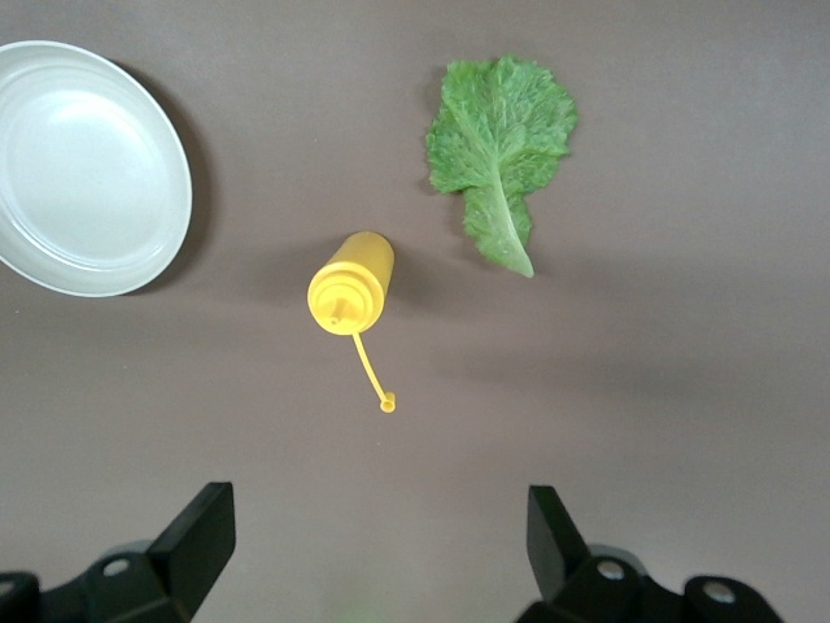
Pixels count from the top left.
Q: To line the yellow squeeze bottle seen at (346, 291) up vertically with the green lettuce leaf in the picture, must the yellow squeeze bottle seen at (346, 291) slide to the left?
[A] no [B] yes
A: [A] no
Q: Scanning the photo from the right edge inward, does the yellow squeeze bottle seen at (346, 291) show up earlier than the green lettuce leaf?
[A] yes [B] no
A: [B] no
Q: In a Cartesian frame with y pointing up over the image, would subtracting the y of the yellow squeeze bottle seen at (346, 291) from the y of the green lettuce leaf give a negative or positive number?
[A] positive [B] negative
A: [A] positive
